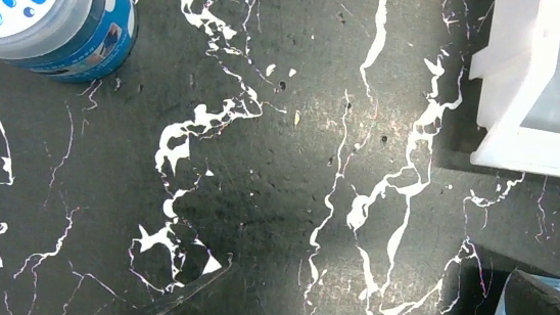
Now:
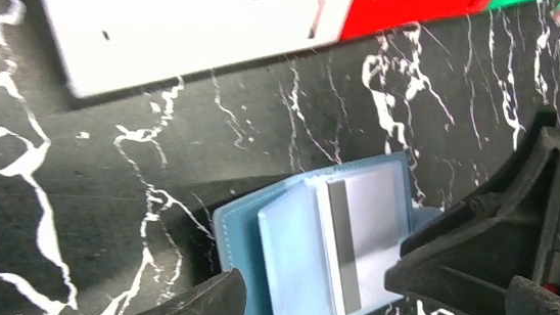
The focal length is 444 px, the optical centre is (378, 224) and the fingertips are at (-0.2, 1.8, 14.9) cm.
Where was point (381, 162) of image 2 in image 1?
out of view
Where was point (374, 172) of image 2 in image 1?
out of view
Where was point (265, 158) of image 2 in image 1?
[550, 256]
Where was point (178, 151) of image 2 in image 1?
[496, 223]
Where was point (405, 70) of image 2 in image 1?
out of view
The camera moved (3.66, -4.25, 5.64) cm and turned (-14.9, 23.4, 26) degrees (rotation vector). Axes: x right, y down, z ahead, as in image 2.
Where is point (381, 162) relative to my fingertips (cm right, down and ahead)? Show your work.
Same point in image 1: out of view, so can't triangulate
Estimated depth ≈ 28.6 cm
Right of the camera = (x − centre x) × depth / focal length = (381 − 378) × 28.6 / 444 = 0.2 cm
Down from the camera = (y − centre y) × depth / focal length = (162 − 224) × 28.6 / 444 = -4.0 cm
From the fingertips = (right, down, depth) − fingertips = (0.2, -4.0, 28.6) − (-0.2, 1.8, 14.9) = (0.4, -5.8, 13.7) cm
Is that point where the fingertips would close? no
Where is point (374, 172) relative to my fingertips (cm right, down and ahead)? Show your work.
Same point in image 1: out of view, so can't triangulate
Estimated depth ≈ 28.0 cm
Right of the camera = (x − centre x) × depth / focal length = (374 − 378) × 28.0 / 444 = -0.3 cm
Down from the camera = (y − centre y) × depth / focal length = (172 − 224) × 28.0 / 444 = -3.3 cm
From the fingertips = (right, down, depth) − fingertips = (-0.3, -3.3, 28.0) − (-0.2, 1.8, 14.9) = (-0.1, -5.1, 13.1) cm
Is that point where the fingertips would close? no
